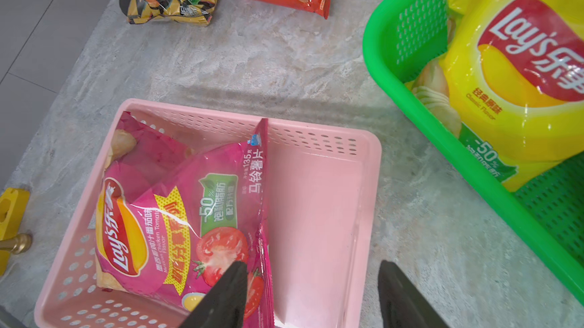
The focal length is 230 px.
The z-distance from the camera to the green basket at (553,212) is 24cm.
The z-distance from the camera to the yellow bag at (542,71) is 16cm.
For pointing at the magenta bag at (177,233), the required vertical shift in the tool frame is down.
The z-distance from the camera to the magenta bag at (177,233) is 21cm.
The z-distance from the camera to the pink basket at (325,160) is 30cm.
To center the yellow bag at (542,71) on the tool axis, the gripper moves 16cm right and 6cm up.
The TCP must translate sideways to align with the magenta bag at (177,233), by 13cm left.
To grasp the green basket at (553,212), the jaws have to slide right.
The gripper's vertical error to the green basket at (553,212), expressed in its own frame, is 8cm down.
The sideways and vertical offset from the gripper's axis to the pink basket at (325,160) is 1cm right and 7cm down.
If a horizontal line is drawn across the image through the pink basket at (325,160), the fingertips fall below it.
